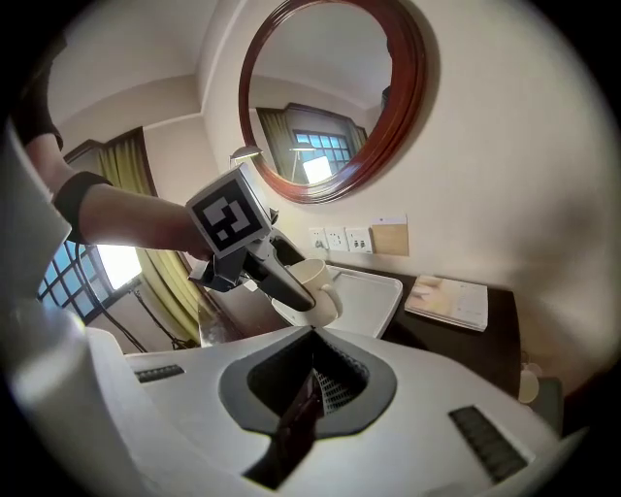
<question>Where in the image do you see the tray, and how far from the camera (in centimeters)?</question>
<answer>(369, 292), 35 cm</answer>
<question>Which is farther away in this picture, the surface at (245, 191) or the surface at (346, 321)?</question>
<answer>I'd go with the surface at (346, 321).</answer>
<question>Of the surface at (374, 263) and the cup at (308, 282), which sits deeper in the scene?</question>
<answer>The surface at (374, 263) is more distant.</answer>
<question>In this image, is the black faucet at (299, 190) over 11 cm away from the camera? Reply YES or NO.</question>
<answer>I can't find the black faucet in this picture.</answer>
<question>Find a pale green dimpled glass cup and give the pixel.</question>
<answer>I can't find the pale green dimpled glass cup in this picture.</answer>
